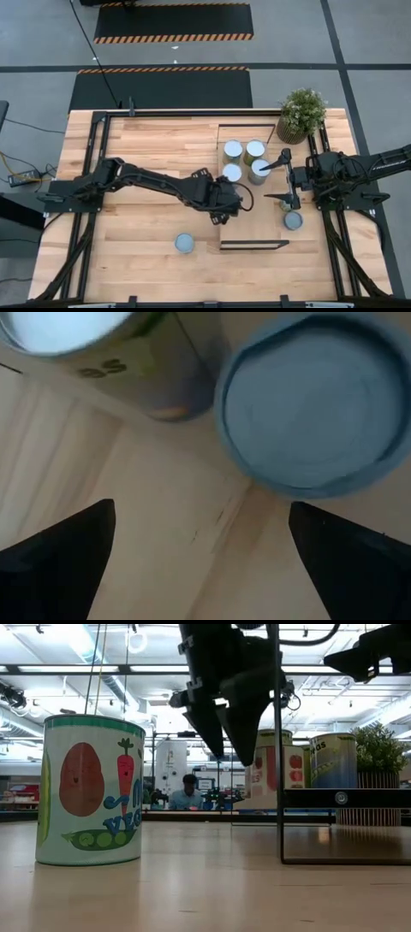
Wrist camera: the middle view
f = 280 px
1. In the image from the wrist camera, what shift lines the gripper up on the shelf cans near 323,401?
right by 4cm and up by 5cm
2. Please report the distance between the lens and the shelf cans near 323,401.
roughly 9cm
